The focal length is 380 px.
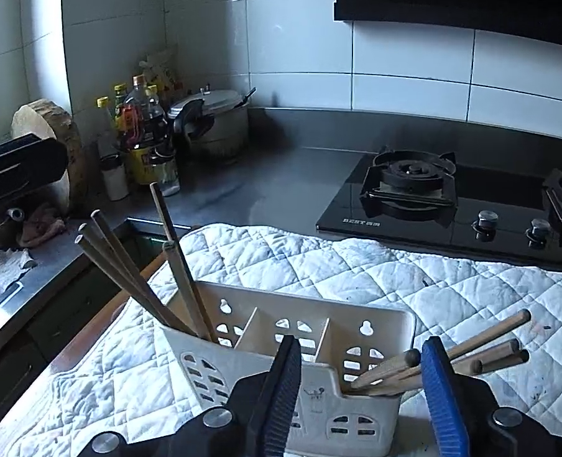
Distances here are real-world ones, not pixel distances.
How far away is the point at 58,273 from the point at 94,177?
15.37 inches

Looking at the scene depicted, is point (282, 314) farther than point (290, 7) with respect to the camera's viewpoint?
No

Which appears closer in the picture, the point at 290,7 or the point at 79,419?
the point at 79,419

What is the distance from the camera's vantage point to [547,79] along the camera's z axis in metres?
0.762

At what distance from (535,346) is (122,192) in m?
0.940

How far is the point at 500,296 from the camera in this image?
454 mm

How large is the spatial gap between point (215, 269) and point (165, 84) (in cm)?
80.2

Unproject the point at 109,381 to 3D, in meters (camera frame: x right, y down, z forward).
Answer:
(-0.218, 0.178, 0.409)

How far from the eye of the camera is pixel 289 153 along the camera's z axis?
3.558ft

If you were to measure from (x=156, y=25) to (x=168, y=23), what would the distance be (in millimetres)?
47

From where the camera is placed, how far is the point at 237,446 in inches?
2.98

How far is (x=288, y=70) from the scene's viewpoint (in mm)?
1071

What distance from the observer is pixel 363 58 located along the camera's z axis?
964 millimetres

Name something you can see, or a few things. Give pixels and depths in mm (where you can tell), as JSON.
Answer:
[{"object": "quilted white mat", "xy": [483, 276], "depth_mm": 500}, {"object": "pot", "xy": [224, 129], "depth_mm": 1027}, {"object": "black gas hob", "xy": [483, 207]}, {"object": "white slotted utensil caddy", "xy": [235, 319], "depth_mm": 330}]

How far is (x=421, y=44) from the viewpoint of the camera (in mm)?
877

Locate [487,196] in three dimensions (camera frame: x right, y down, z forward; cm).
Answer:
(46.1, -7.7, 77.2)

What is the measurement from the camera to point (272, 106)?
1.144m

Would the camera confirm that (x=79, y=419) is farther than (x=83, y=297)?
No
